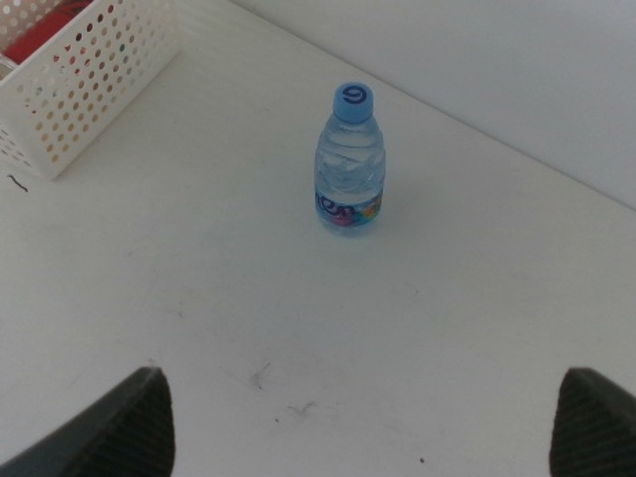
Question: How wide does the bottle at (349, 158) measure? Answer in centimetres.
Answer: ~6.1 cm.

Question: Let's figure out how wide the cap is. Answer in centimetres.
Answer: ~3.1 cm.

Question: How much distance separates the camera from the cap? Answer in centimetres.
Answer: ~49.9 cm.

